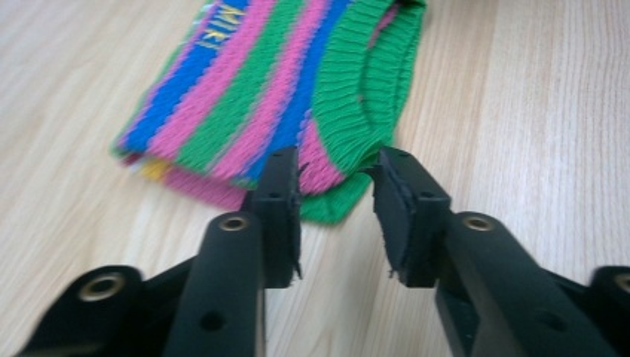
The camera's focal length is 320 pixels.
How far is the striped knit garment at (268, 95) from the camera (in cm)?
15.9
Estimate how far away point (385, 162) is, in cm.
9.8
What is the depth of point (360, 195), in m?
0.143
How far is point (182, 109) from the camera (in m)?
0.154
